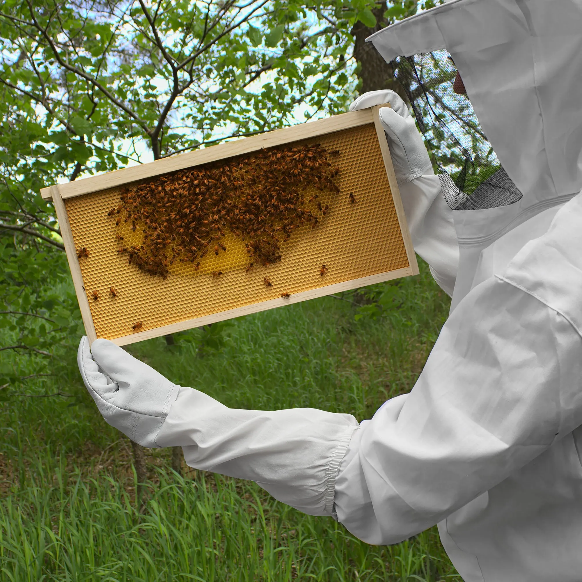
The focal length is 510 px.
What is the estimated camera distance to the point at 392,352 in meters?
5.05

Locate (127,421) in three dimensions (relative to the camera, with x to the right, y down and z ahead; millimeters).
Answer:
(-489, 390, 1524)

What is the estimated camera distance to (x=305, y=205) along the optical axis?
196cm

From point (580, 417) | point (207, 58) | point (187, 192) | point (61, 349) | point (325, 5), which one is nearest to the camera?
point (580, 417)

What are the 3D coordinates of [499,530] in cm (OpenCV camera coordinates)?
(53, 60, 129)

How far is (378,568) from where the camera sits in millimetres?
2727

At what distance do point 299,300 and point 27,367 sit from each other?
397cm

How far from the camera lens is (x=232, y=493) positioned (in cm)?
308

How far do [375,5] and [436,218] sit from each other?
179cm

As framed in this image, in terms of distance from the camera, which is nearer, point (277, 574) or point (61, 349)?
point (277, 574)

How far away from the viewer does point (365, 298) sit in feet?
16.7

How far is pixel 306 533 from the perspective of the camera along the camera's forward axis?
2867 millimetres

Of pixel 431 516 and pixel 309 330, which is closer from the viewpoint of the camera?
pixel 431 516

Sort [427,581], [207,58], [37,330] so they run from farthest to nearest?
[37,330]
[207,58]
[427,581]

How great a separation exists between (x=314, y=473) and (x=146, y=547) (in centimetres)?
189

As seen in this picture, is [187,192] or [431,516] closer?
[431,516]

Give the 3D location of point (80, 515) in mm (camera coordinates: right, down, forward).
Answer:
(-1211, 1293, 2939)

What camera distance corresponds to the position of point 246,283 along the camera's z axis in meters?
1.91

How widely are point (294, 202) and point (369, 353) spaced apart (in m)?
3.63

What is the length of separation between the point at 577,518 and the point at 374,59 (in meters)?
5.26

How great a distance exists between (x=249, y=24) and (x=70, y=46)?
1177 mm

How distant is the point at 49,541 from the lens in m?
2.78

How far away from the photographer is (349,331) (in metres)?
5.84
